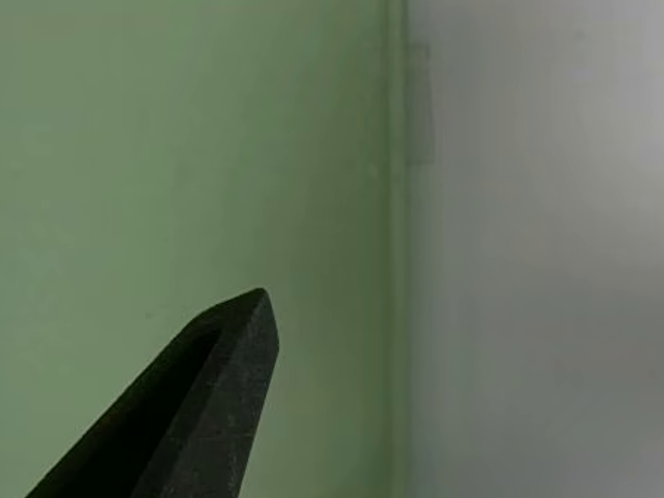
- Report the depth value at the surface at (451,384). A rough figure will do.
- ~237 mm.
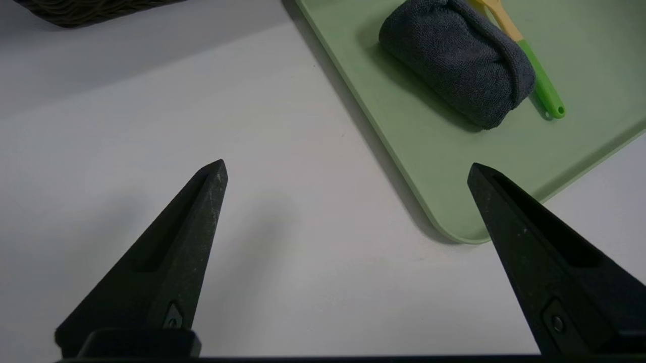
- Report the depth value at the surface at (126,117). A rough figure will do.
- ~221 mm.
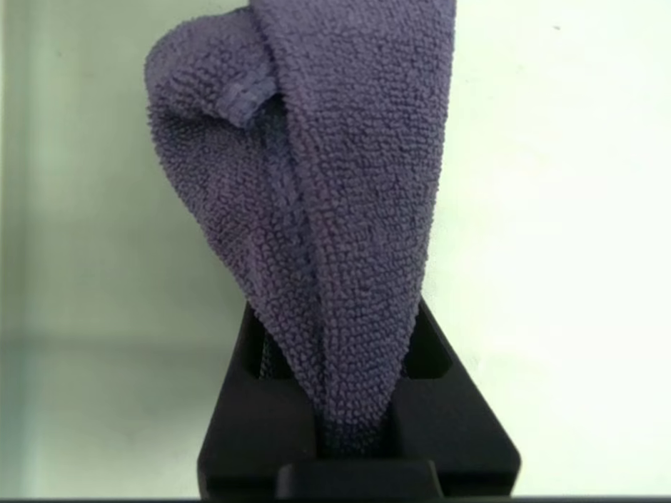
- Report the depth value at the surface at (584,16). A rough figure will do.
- ~145 mm.
